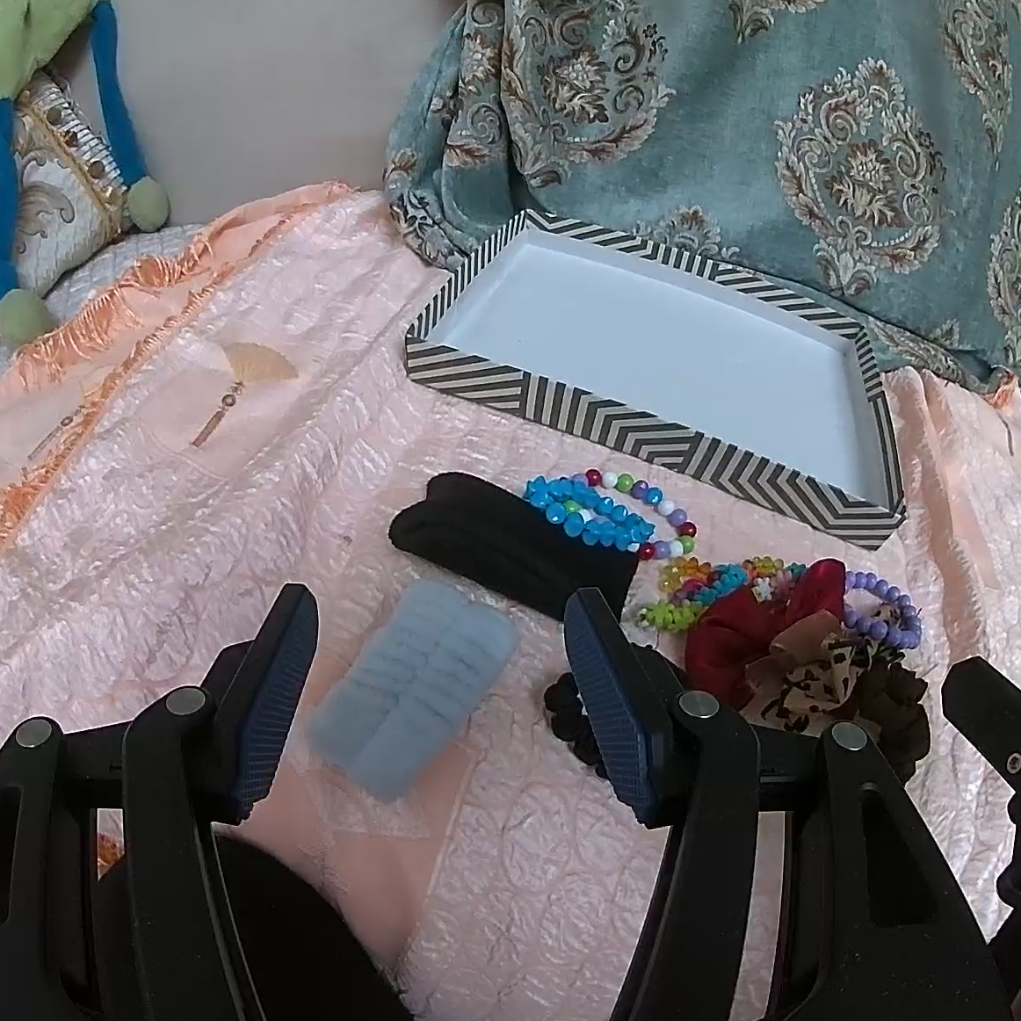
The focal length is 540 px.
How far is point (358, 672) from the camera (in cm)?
18.2
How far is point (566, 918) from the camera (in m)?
0.146
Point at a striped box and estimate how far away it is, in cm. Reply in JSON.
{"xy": [438, 365], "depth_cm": 32.4}
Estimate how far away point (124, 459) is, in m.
0.287
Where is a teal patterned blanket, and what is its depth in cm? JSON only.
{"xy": [804, 152], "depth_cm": 35.3}
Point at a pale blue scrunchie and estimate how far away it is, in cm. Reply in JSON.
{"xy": [438, 655], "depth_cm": 18.5}
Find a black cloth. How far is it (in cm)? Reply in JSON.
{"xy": [472, 528], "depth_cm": 22.6}
